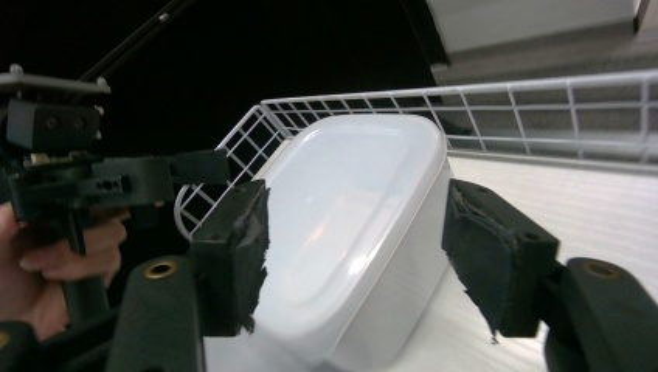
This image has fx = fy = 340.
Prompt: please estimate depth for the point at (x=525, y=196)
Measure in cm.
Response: 18.5 cm

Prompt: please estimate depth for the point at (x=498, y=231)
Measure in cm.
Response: 6.9 cm

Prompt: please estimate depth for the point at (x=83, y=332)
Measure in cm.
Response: 6.7 cm

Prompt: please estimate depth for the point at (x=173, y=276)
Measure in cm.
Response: 6.9 cm

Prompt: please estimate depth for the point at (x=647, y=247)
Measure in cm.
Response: 14.2 cm

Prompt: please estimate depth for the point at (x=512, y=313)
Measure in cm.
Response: 6.7 cm

